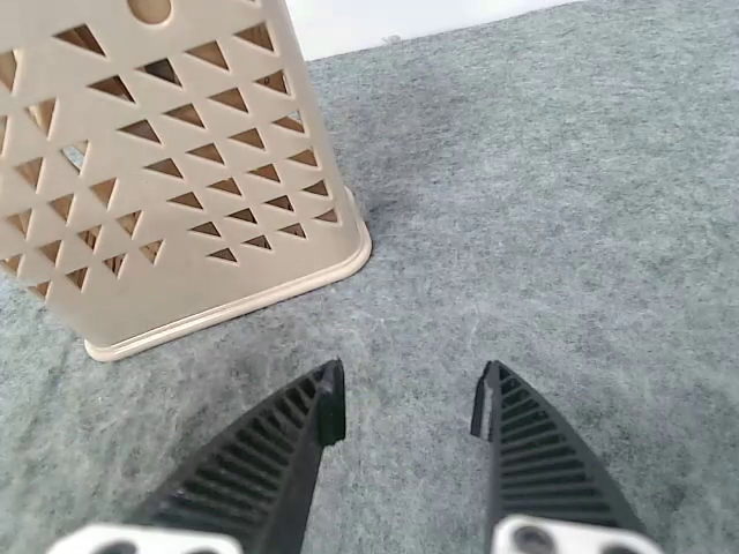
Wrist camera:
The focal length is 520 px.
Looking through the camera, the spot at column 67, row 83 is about 169 mm away.
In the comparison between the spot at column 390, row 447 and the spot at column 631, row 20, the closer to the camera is the spot at column 390, row 447.
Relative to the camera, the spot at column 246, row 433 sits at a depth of 100 mm.
